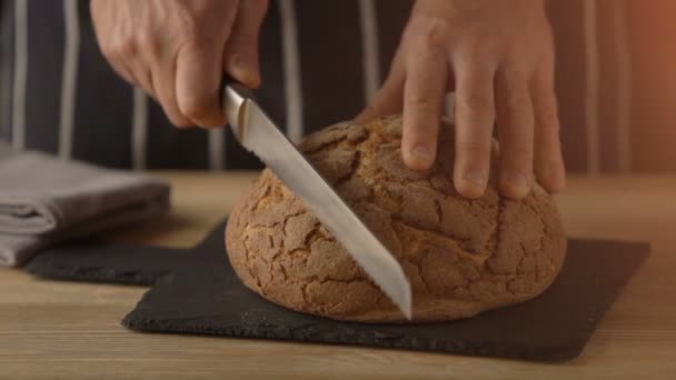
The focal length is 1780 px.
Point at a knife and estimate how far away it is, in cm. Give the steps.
Pixel: (315, 193)
Edges: (224, 82), (410, 318)
Size in pixels = sqrt((410 - 224)**2 + (318 - 82)**2) = 300 px
True size ~ 18.0 cm
Distance from the camera = focal length * true size / size in pixels = 1780 * 18.0 / 300 = 106.8 cm
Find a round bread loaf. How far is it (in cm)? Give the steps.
Pixel: (406, 222)
Edges: (229, 222), (563, 246)
Size in pixels = sqrt((563 - 229)**2 + (246 - 222)**2) = 335 px
True size ~ 20.5 cm
Distance from the camera = focal length * true size / size in pixels = 1780 * 20.5 / 335 = 108.9 cm
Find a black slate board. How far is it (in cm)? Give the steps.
Pixel: (251, 315)
Edges: (29, 266), (603, 310)
Size in pixels = sqrt((603 - 29)**2 + (310 - 266)**2) = 576 px
True size ~ 35.4 cm
Distance from the camera = focal length * true size / size in pixels = 1780 * 35.4 / 576 = 109.4 cm
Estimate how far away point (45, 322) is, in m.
1.115
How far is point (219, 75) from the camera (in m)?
1.162
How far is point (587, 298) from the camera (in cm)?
112.6
